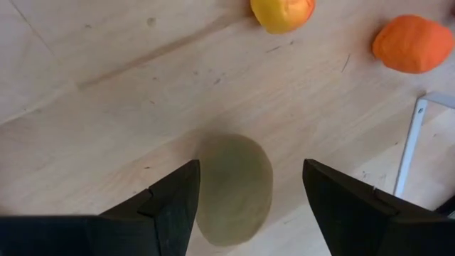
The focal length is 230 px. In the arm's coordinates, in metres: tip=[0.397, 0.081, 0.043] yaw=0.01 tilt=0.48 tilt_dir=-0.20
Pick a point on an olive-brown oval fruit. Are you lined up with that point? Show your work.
Olive-brown oval fruit: at (234, 188)
Going straight down, the gripper lands at: (213, 130)
Gap right in the image ≈ 0.000 m
Gap up in the image ≈ -0.024 m
Image right, in the arm's axes = (cos(yaw), sin(yaw)) = (cos(0.01), sin(0.01)) = (1.000, 0.010)
Image up, in the arm's axes = (-sin(yaw), cos(yaw)) = (-0.010, 1.000)
Move = gap right * image right + gap up * image up = 0.000 * (1.000, 0.010) + (-0.024) * (-0.010, 1.000) = (0.000, -0.024) m
Target = tip + move = (0.397, 0.081) + (0.000, -0.024) = (0.397, 0.057) m
Distance to move = sqrt(0.000^2 + (-0.024)^2) = 0.024 m
Lined up (within 0.02 m)? 0.024 >= 0.02, so no
